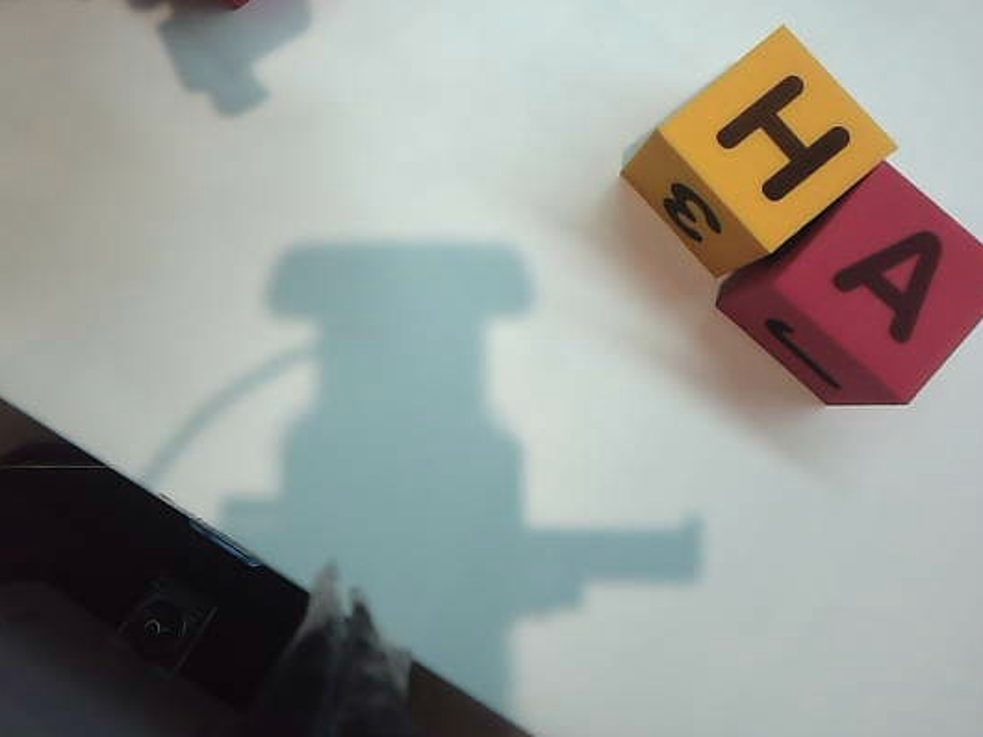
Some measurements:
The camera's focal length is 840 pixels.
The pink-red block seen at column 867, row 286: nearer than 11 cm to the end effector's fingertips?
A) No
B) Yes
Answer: A
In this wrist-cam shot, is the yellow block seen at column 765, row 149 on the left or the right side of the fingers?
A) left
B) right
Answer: B
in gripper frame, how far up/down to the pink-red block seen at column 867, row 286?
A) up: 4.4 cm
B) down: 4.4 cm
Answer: B
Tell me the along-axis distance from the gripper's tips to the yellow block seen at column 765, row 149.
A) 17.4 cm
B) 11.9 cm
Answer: A
